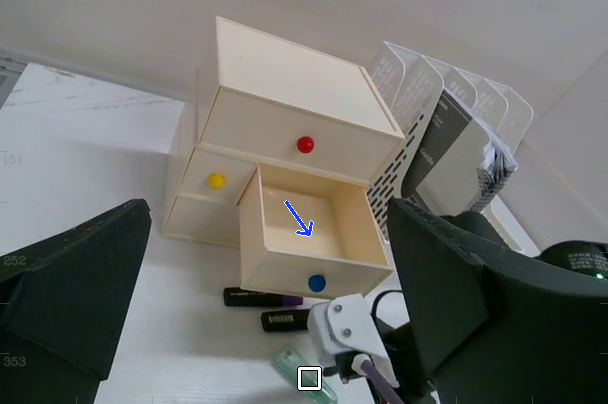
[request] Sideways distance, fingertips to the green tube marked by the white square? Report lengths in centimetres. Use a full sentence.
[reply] Relative to the jaws, the side-to-side position of the green tube marked by the white square is 3.8 cm to the right.
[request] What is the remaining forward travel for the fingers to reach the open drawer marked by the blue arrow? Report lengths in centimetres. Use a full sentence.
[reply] The approach-axis offset between the TCP and the open drawer marked by the blue arrow is 17.1 cm.
